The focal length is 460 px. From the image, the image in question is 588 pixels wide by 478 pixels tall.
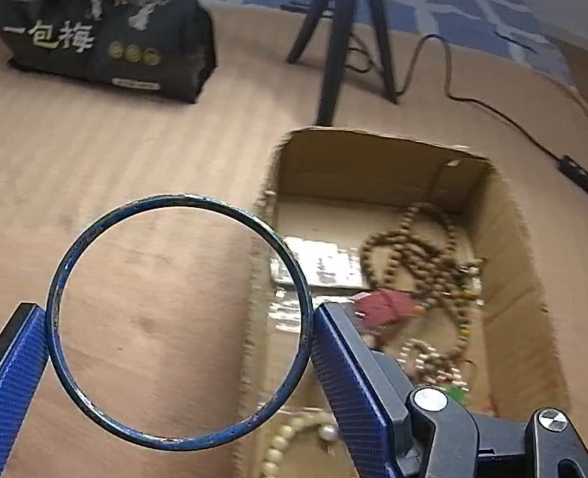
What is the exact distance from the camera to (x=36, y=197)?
1.006 feet

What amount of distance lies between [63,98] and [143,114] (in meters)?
0.09

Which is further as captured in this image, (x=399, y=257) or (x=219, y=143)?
(x=219, y=143)

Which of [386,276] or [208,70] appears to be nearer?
[386,276]

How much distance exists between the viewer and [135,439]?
0.10 metres

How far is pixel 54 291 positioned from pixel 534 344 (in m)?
0.26

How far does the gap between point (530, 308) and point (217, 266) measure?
8.19 inches

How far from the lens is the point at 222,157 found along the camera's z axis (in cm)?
36.1

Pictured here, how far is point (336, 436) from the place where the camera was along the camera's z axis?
9.29 inches

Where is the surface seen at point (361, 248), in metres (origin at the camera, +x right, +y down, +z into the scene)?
(0.047, 0.007, 0.313)

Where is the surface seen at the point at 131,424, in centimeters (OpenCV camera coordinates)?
(-8.5, 10.7, 22.9)

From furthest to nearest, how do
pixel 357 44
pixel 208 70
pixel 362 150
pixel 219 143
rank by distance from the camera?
1. pixel 357 44
2. pixel 208 70
3. pixel 219 143
4. pixel 362 150

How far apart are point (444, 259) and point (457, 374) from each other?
0.253 feet

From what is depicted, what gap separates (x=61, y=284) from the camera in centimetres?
10.9

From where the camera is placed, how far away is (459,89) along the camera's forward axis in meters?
0.48

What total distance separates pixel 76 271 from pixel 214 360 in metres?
0.11

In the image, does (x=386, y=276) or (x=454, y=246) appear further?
(x=454, y=246)

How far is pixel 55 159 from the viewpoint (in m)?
0.33

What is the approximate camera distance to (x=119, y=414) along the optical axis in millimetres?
231

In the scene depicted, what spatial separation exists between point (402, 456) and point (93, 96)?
414mm

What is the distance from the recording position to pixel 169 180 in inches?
13.29

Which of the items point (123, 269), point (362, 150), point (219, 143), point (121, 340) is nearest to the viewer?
point (121, 340)

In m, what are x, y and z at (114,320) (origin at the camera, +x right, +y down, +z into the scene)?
(-0.109, 0.053, 0.263)
